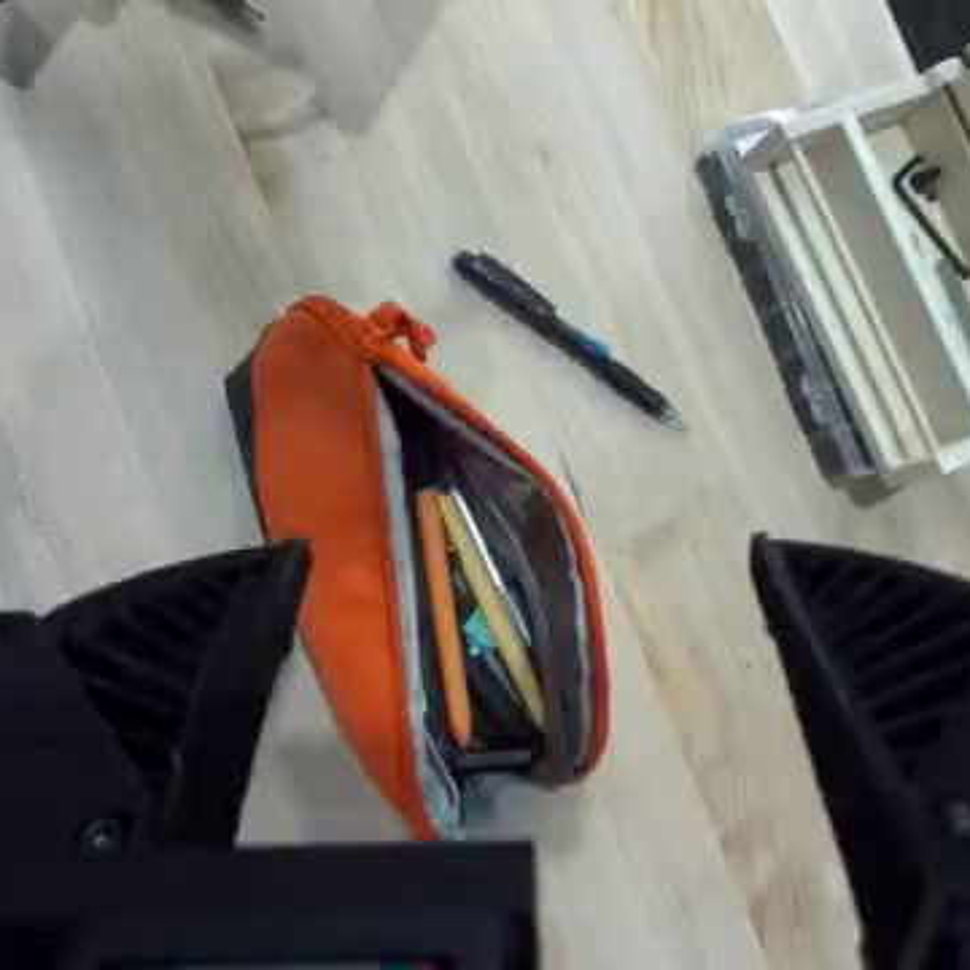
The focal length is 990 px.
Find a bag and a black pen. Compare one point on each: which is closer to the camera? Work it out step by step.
Bag: at (451, 594), depth ~ 42.1 cm
Black pen: at (483, 270), depth ~ 47.5 cm
Comparison: 42.1 < 47.5
Closer to the camera: bag
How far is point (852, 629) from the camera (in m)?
0.15
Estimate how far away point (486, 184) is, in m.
0.49
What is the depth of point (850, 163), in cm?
47.7
